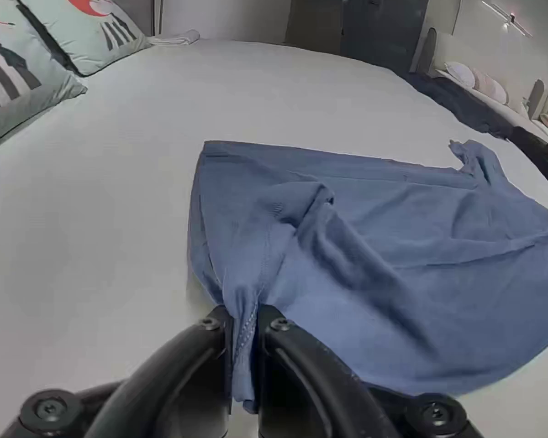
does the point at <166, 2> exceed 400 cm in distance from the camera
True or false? false
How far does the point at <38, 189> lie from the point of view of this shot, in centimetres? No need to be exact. 21 cm.
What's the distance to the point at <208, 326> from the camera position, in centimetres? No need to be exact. That's 9 cm.
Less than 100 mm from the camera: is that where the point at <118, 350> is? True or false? false
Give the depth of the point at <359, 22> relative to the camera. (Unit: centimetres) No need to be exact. Estimated at 208 cm.
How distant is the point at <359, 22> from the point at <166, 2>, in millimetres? The distance is about 1920 mm.
